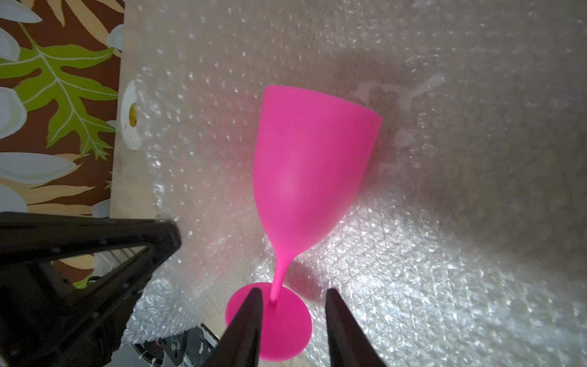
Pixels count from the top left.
Give me the range from the camera to the spot at (481, 156). Measure in meters. Use a full sentence.
Answer:
In this image, the depth of the spot at (481, 156) is roughly 0.134 m.
Give me the range from the camera to the spot at (334, 252). Measure in meters. Use a full sentence.
Answer:
In this image, the depth of the spot at (334, 252) is roughly 0.189 m.
Give me the range from the camera to the spot at (69, 324). Measure in meters. Use a full sentence.
Answer:
In this image, the depth of the spot at (69, 324) is roughly 0.098 m.
Give me the range from the camera to the spot at (511, 330). Measure in meters. Use a full sentence.
Answer:
In this image, the depth of the spot at (511, 330) is roughly 0.128 m.
Give me the range from the camera to the spot at (489, 63). Measure in meters. Use a full sentence.
Answer:
In this image, the depth of the spot at (489, 63) is roughly 0.132 m.
Give me the range from the camera to the spot at (319, 291). Measure in meters. Use a full sentence.
Answer:
In this image, the depth of the spot at (319, 291) is roughly 0.199 m.
